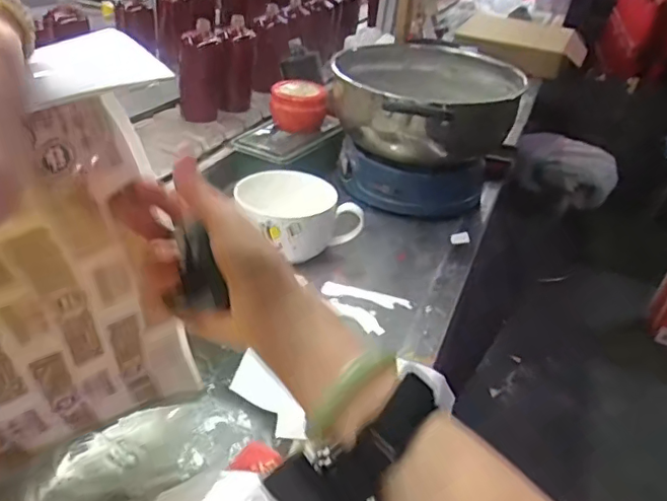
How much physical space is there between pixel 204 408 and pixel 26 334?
25.3 centimetres

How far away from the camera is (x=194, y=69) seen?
116.3 cm

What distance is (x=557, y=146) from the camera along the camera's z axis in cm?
216.4

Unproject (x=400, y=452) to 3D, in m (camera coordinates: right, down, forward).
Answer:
(0.038, 0.113, 0.323)

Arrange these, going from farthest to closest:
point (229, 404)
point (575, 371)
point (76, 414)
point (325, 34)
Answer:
point (575, 371) → point (325, 34) → point (229, 404) → point (76, 414)

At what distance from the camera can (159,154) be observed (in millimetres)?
1076

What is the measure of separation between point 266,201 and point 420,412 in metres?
0.52

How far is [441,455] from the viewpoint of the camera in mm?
318

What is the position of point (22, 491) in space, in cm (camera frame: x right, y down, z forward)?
(-29.3, 22.7, 54.7)

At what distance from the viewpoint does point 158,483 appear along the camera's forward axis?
0.58 m

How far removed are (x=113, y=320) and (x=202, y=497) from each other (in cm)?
17.2

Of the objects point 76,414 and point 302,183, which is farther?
point 302,183

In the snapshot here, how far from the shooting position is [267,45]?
1362 millimetres

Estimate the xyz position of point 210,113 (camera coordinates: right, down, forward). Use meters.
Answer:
(-0.260, -0.290, 1.228)

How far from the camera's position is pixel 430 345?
716mm

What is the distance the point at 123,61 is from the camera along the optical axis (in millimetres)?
306

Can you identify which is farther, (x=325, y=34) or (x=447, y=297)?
(x=325, y=34)

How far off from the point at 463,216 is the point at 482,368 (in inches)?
32.91

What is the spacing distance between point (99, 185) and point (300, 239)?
43.5 cm

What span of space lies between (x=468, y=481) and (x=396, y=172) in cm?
72.4

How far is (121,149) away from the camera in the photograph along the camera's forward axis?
38.6 centimetres

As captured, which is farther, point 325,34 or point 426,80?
point 325,34

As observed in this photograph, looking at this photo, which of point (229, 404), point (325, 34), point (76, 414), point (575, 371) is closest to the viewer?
point (76, 414)
